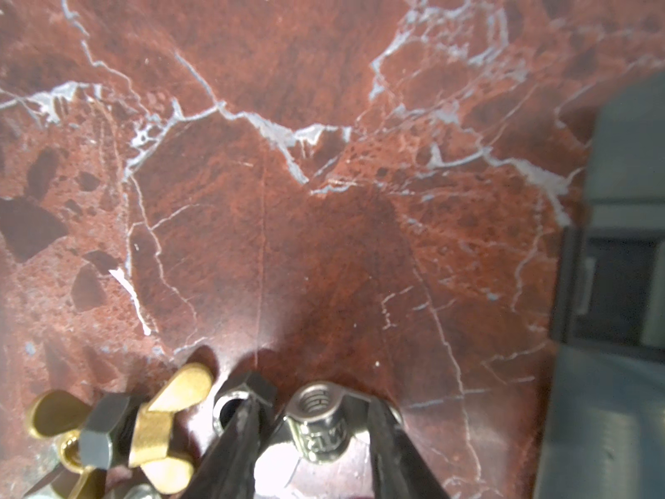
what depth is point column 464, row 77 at 9.2 centimeters or so.
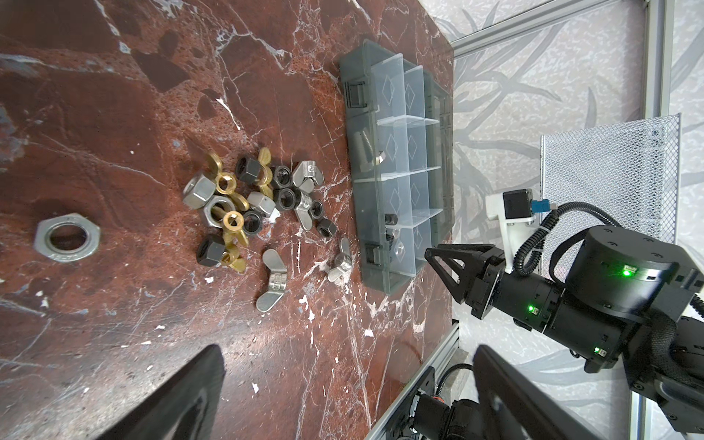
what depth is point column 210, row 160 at 19.1 centimeters or so.
